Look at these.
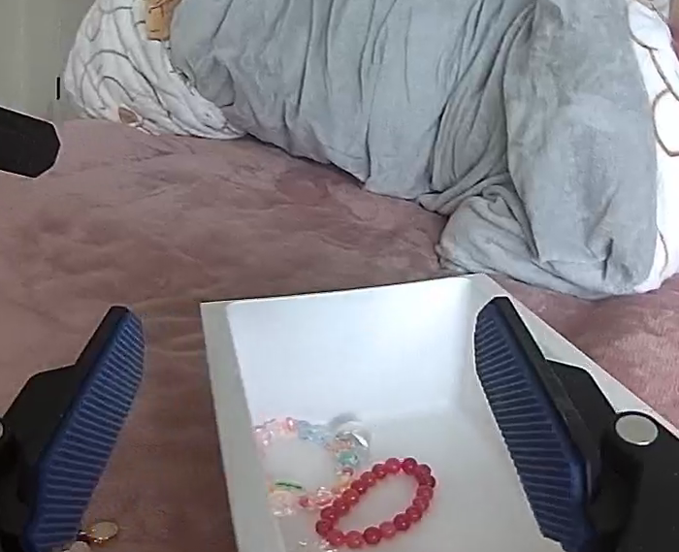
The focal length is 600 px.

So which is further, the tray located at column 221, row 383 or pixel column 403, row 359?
pixel column 403, row 359

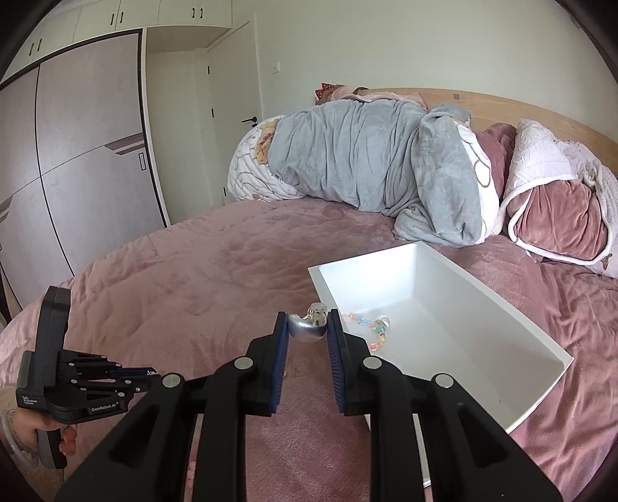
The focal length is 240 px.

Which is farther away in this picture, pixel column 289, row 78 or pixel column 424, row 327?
pixel column 289, row 78

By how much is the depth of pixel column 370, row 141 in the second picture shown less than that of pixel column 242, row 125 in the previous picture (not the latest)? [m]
0.25 metres

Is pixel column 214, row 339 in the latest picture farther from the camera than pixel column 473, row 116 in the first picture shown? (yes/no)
no

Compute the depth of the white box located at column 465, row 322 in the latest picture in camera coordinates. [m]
0.24 metres

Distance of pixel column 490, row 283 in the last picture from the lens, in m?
0.34 metres

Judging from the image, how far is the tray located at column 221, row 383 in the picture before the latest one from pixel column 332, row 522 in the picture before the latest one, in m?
0.11 metres

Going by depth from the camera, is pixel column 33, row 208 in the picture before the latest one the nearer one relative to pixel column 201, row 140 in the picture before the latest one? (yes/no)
yes

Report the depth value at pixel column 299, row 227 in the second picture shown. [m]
0.73 metres

